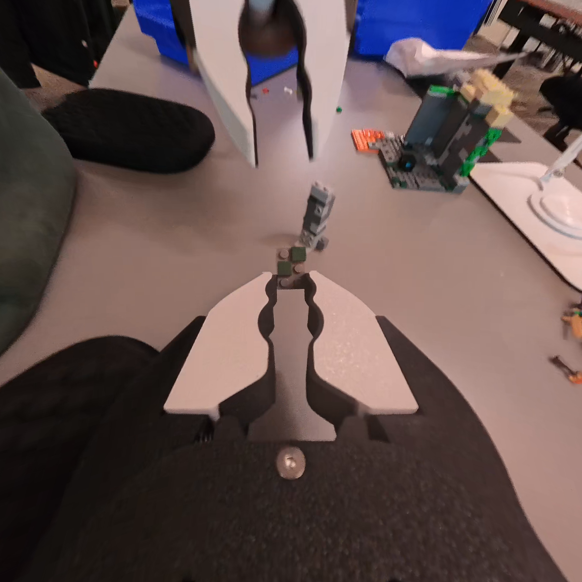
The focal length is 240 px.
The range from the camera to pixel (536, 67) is 136.3 in.
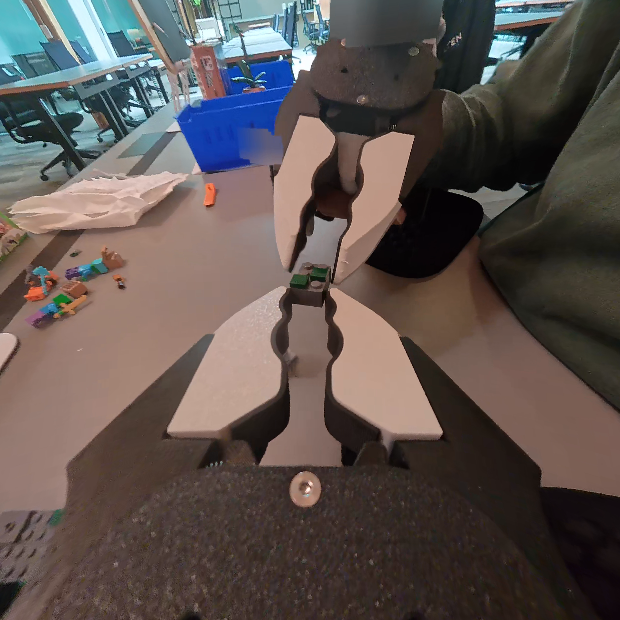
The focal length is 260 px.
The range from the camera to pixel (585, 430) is 6.8 in.
